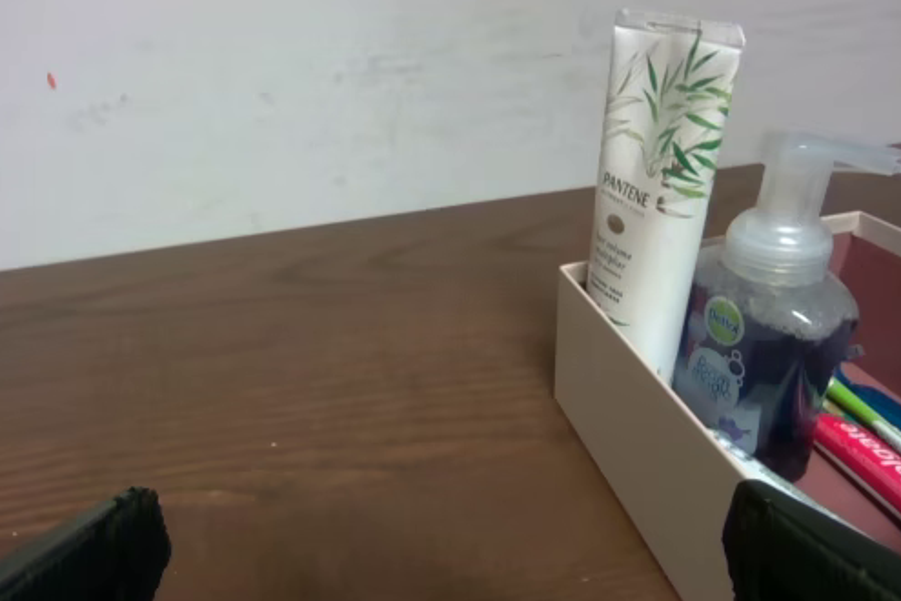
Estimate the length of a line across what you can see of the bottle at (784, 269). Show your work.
True span ~ 14.2 cm
Endpoints: (727, 434), (829, 140)
Apparent span = sqrt((829 - 727)**2 + (434 - 140)**2) = 311 px
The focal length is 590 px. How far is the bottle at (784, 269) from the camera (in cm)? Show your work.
Depth = focal length * true span / apparent span = 590 * 14.2 / 311 = 26.9 cm
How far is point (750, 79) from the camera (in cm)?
61.6
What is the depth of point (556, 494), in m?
0.304
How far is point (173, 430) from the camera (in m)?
0.366
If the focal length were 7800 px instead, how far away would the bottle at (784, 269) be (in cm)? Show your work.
Depth = focal length * true span / apparent span = 7800 * 14.2 / 311 = 356.1 cm
